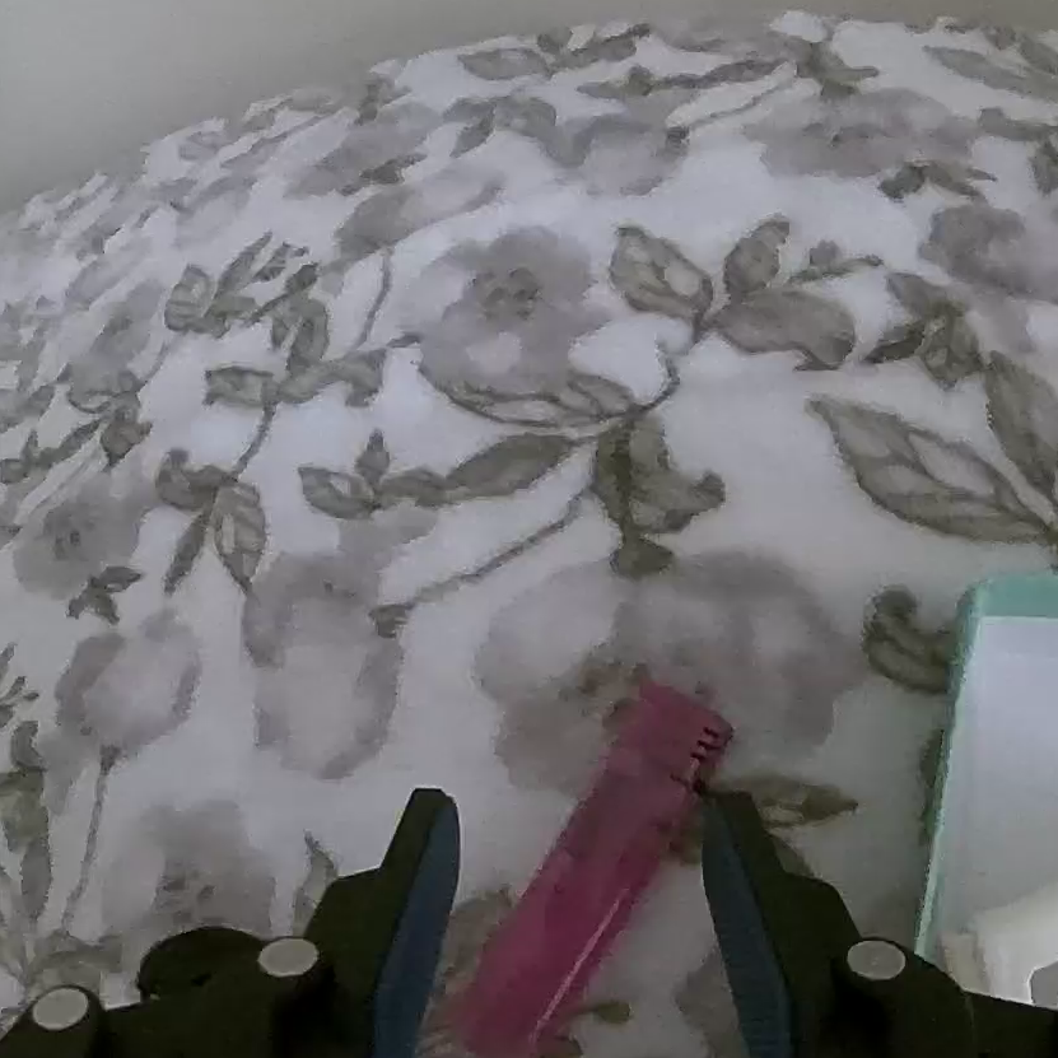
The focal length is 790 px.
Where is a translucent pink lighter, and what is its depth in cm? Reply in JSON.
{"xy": [604, 881], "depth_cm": 14.1}
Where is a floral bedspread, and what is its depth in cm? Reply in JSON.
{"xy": [432, 423], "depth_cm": 20.9}
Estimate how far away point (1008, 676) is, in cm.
13.4
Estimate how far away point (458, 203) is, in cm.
25.3
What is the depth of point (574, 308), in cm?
21.1
